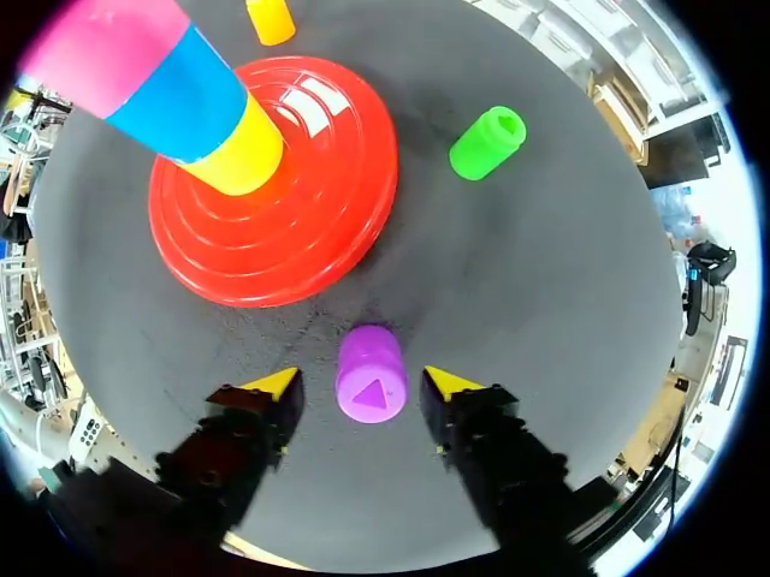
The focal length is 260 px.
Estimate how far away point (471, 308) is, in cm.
15.2
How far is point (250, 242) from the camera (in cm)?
12.4
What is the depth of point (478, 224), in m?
0.148
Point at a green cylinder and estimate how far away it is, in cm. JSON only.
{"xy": [496, 135], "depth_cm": 9.5}
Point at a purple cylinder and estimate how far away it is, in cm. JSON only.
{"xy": [373, 381], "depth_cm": 10.2}
